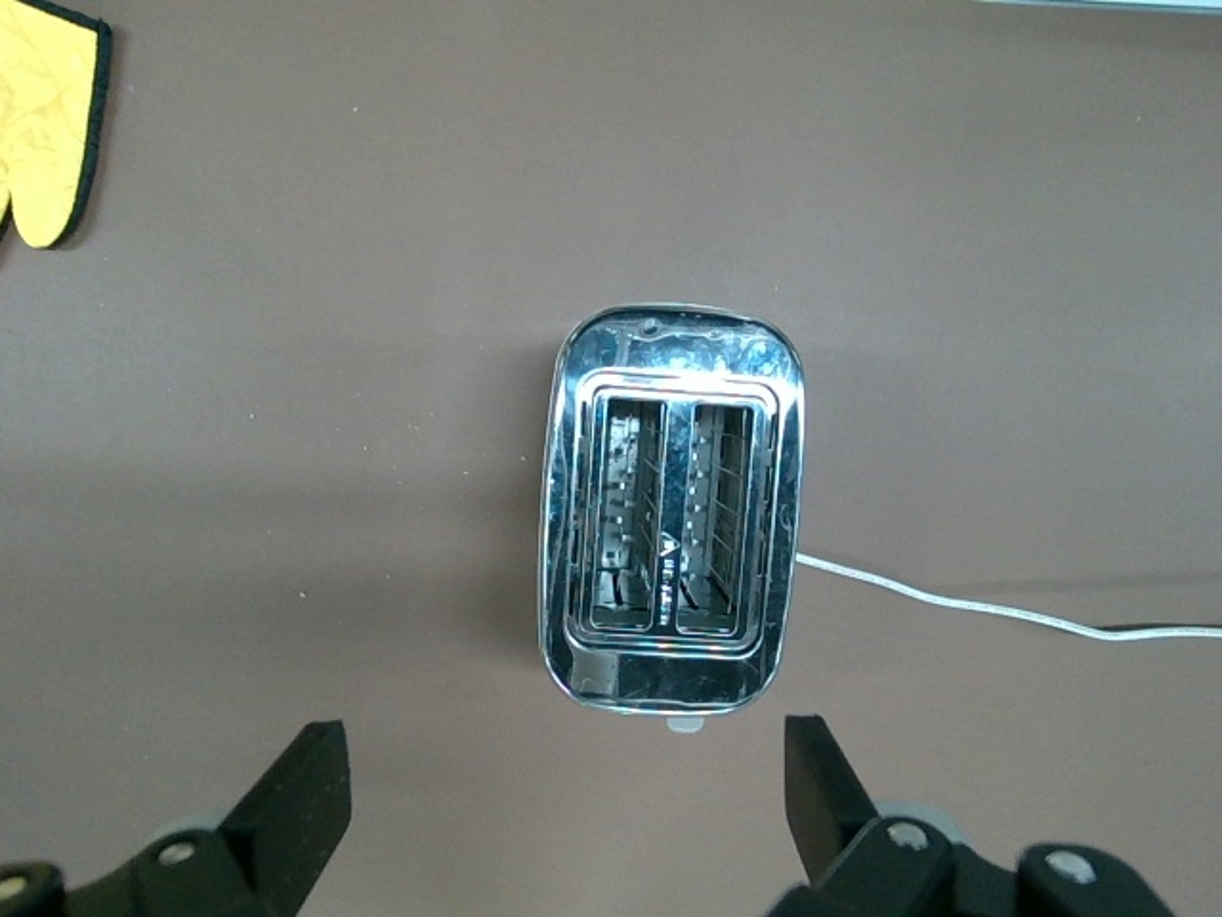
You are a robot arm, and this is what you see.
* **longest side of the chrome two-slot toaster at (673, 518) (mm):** 246
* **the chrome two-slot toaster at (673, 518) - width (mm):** 153
